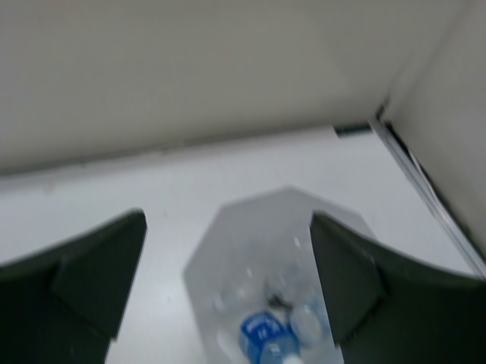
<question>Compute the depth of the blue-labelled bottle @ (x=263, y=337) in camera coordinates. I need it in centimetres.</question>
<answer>38.2 centimeters</answer>
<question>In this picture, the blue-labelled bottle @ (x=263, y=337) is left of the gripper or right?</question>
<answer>right</answer>
